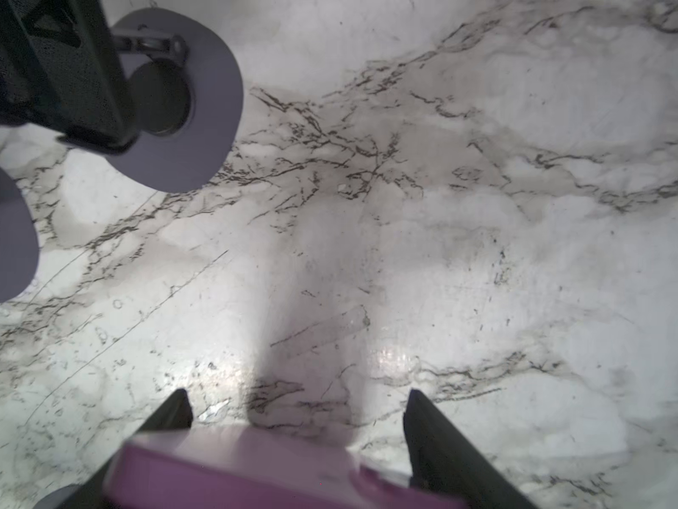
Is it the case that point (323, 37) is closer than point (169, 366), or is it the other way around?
point (323, 37)

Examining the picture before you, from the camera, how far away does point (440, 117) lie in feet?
0.487

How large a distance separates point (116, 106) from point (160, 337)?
128 millimetres

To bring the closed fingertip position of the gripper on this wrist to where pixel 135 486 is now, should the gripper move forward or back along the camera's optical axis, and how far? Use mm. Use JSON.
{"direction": "back", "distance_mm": 41}

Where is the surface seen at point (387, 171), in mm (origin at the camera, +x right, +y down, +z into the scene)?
(24, -40, 151)

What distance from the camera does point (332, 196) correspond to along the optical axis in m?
0.151

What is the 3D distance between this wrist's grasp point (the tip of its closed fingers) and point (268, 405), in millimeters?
85

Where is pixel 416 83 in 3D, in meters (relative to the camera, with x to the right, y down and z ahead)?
(0.037, -0.079, 0.145)

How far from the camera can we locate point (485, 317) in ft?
0.542

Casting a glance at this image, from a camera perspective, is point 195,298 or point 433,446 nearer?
point 433,446

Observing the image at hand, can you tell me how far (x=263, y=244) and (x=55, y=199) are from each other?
0.123 meters

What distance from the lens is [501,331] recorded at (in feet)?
0.547

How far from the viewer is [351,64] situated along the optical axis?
142 millimetres

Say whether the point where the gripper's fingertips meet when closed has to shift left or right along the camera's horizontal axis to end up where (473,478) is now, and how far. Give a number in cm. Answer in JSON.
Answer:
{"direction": "right", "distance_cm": 4.0}

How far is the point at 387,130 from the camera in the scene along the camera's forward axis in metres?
0.148

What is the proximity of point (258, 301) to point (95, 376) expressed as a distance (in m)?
0.114

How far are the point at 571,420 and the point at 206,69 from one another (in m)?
0.264

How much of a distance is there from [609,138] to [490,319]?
9.8 centimetres

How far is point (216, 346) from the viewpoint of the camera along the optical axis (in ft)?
0.525

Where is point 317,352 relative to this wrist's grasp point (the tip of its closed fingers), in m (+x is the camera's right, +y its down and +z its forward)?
(-0.001, 0.003, 0.067)

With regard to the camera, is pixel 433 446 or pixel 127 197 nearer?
pixel 433 446

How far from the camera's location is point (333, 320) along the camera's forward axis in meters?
0.161

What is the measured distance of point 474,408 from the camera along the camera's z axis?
173 mm

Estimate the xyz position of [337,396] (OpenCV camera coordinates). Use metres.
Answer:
(-0.002, 0.076, 0.167)

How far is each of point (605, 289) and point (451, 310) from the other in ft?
0.252
